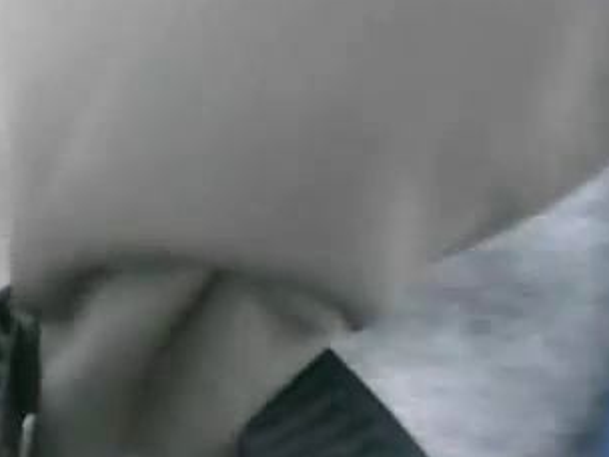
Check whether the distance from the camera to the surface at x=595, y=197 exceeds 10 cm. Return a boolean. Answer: True
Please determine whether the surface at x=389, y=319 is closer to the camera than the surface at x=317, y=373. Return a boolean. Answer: False
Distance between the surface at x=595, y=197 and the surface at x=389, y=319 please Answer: Roughly 5.0 cm
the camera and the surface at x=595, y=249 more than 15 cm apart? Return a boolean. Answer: True
